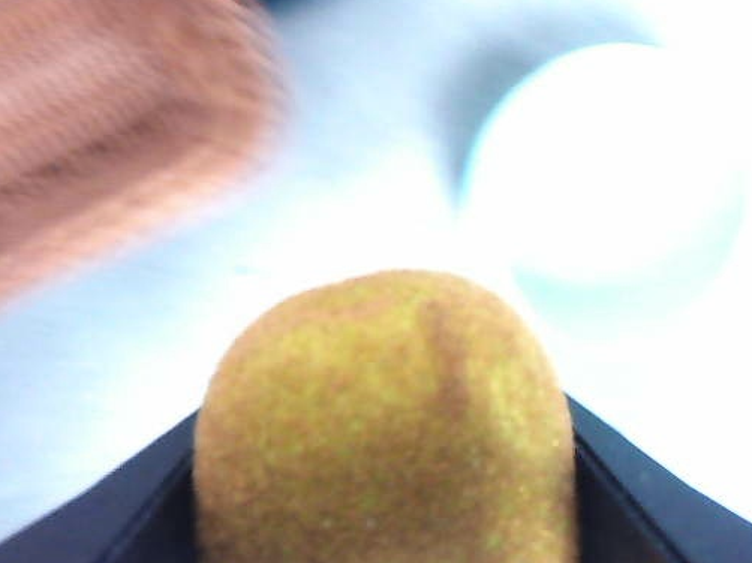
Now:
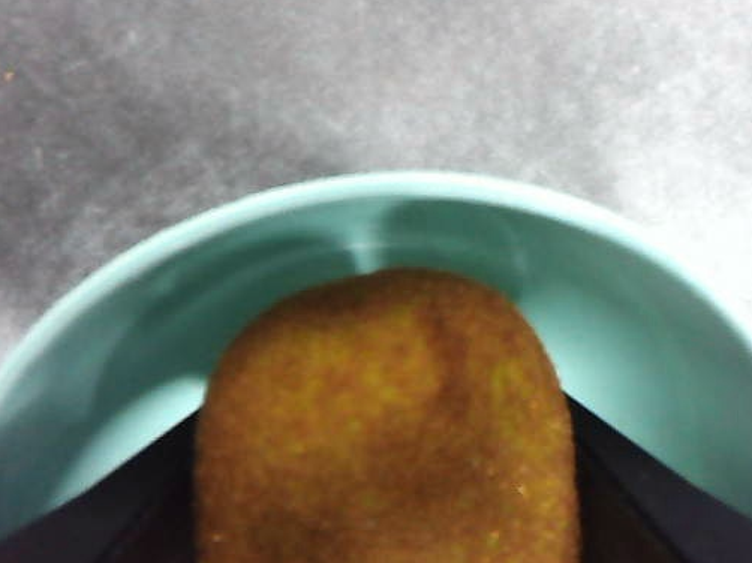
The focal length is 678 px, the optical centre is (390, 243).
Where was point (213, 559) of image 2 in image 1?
on the gripper
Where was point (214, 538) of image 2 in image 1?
on the gripper
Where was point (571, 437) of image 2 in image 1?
on the gripper
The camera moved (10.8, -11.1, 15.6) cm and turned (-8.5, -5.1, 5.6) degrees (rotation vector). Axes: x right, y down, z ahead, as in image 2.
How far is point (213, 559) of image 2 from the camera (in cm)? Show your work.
Match in image 1: it moves with the camera, so can't triangulate
Depth ≈ 8.3 cm
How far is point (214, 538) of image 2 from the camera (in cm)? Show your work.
Match in image 1: it moves with the camera, so can't triangulate
Depth ≈ 8.3 cm
